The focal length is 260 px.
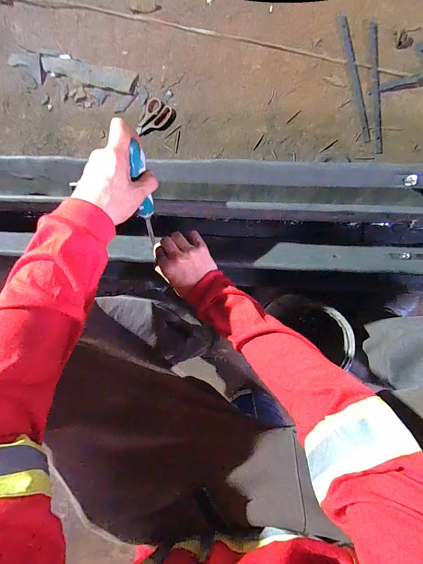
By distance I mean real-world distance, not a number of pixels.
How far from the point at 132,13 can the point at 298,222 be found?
78.7 cm

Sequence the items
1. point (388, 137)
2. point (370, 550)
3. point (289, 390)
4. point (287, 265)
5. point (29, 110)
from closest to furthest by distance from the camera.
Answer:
1. point (370, 550)
2. point (289, 390)
3. point (287, 265)
4. point (388, 137)
5. point (29, 110)

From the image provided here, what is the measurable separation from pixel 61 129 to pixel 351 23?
833 mm

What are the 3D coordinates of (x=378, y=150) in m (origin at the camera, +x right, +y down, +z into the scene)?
(0.432, -0.340, 0.675)

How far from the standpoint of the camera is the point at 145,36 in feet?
2.350

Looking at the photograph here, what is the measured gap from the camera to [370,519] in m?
0.201

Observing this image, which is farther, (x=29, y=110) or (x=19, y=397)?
(x=29, y=110)

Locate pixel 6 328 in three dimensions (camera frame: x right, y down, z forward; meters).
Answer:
(-0.172, 0.039, 0.219)

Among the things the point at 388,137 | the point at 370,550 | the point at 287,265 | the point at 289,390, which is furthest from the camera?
the point at 388,137

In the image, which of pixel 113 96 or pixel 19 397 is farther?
pixel 113 96

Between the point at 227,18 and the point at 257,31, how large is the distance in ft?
0.296

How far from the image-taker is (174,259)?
1.174 ft

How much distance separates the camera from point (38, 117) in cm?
74.8

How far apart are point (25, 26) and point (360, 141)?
3.228 ft

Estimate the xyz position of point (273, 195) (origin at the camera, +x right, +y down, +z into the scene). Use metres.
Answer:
(0.101, -0.141, 0.427)

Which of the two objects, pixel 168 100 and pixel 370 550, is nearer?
pixel 370 550

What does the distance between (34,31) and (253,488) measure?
118.3cm

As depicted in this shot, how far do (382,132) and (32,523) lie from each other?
94.2cm

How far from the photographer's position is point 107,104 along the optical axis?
2.391 feet

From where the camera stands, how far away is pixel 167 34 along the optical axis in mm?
713

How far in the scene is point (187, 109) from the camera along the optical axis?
0.716 m

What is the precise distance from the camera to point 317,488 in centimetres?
25.2

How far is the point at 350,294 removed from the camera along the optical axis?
61.8cm
